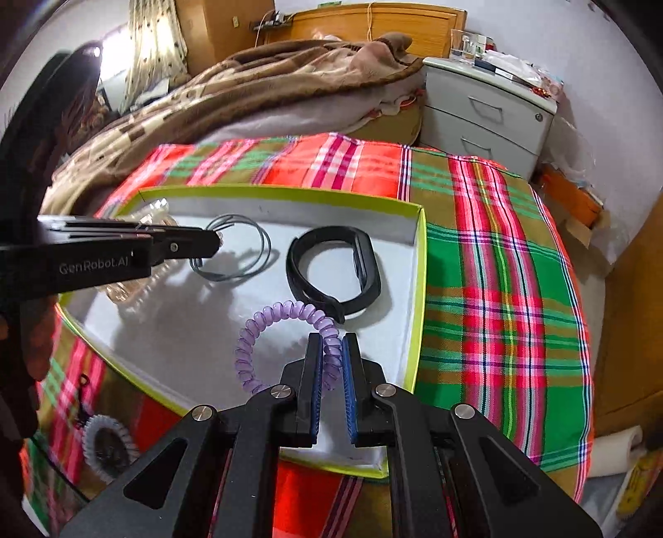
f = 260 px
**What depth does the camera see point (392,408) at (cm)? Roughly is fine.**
7

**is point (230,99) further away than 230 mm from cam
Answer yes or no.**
yes

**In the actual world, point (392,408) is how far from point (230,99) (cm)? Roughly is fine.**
61

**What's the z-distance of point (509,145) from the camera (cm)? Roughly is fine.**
51

